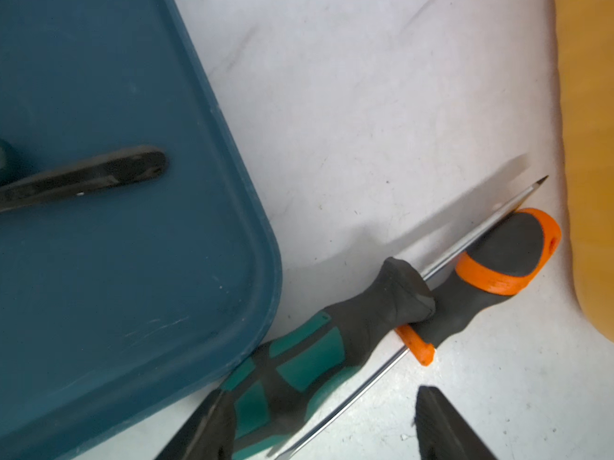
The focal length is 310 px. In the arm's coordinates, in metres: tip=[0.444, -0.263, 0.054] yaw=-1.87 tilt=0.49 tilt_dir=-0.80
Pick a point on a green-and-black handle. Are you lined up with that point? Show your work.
Green-and-black handle: pixel (314, 367)
Where the gripper would land: (310, 385)
Error right in the picture: about 0.002 m
Error up in the picture: about 0.005 m
Picture right, in the arm's axes = (cos(yaw), sin(yaw)) = (cos(-1.87), sin(-1.87)) = (-0.295, -0.956)
Picture up, in the arm's axes = (-sin(yaw), cos(yaw)) = (0.956, -0.295)
Move = error right * picture right + error up * picture up = 0.002 * (-0.295, -0.956) + 0.005 * (0.956, -0.295) = (0.004, -0.003) m
Target = tip + move = (0.444, -0.263) + (0.004, -0.003) = (0.448, -0.266) m
Length of the move = sqrt(0.004^2 + (-0.003)^2) = 0.005 m
Lined up (within 0.02 m)? 0.005 < 0.02, so yes
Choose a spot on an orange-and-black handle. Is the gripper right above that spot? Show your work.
Orange-and-black handle: pixel (503, 257)
Where the gripper would land: (310, 385)
Error right in the picture: about 0.078 m
Error up in the picture: about 0.037 m
Picture right, in the arm's axes = (cos(yaw), sin(yaw)) = (cos(-1.87), sin(-1.87)) = (-0.295, -0.956)
Picture up, in the arm's axes = (-sin(yaw), cos(yaw)) = (0.956, -0.295)
Move = error right * picture right + error up * picture up = 0.078 * (-0.295, -0.956) + 0.037 * (0.956, -0.295) = (0.012, -0.085) m
Target = tip + move = (0.444, -0.263) + (0.012, -0.085) = (0.456, -0.348) m
Length of the move = sqrt(0.012^2 + (-0.085)^2) = 0.086 m
Lined up (within 0.02 m)? 0.086 >= 0.02, so no
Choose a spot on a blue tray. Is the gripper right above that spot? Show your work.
Blue tray: pixel (47, 281)
Where the gripper would land: (310, 385)
Error right in the picture: about -0.085 m
Error up in the picture: about 0.031 m
Picture right, in the arm's axes = (cos(yaw), sin(yaw)) = (cos(-1.87), sin(-1.87)) = (-0.295, -0.956)
Picture up, in the arm's axes = (-sin(yaw), cos(yaw)) = (0.956, -0.295)
Move = error right * picture right + error up * picture up = -0.085 * (-0.295, -0.956) + 0.031 * (0.956, -0.295) = (0.055, 0.072) m
Target = tip + move = (0.444, -0.263) + (0.055, 0.072) = (0.499, -0.191) m
Length of the move = sqrt(0.055^2 + 0.072^2) = 0.091 m
Lined up (within 0.02 m)? 0.091 >= 0.02, so no
